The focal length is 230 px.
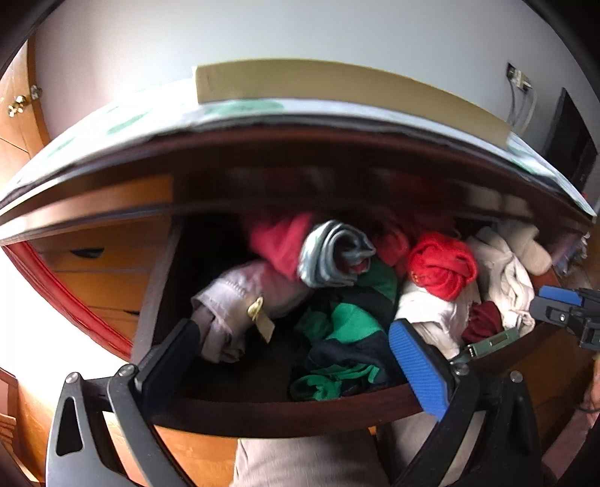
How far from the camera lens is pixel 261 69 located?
12.2cm

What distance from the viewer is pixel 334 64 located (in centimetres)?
12.0

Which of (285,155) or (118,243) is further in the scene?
(118,243)

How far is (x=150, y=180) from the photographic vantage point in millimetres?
108

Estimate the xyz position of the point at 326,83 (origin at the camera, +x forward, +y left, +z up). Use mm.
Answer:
(132, -24, 127)

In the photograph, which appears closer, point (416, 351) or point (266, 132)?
point (416, 351)

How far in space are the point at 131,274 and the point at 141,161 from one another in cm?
21.5

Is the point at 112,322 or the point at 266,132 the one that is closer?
the point at 266,132

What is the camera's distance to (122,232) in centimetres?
19.2

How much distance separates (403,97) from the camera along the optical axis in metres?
0.135

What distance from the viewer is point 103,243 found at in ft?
0.657

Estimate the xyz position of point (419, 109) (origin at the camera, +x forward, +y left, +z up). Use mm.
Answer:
(141, -105, 123)

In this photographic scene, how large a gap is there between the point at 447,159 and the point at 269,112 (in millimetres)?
111

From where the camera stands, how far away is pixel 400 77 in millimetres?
122

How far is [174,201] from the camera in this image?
0.429 ft

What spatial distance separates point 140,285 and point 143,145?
0.237 meters

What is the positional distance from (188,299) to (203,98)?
6.07 inches

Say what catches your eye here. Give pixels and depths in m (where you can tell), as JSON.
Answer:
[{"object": "tag", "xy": [266, 328]}, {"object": "flat cardboard box", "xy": [337, 86], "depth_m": 0.134}, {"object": "dark wooden drawer", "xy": [262, 414]}]
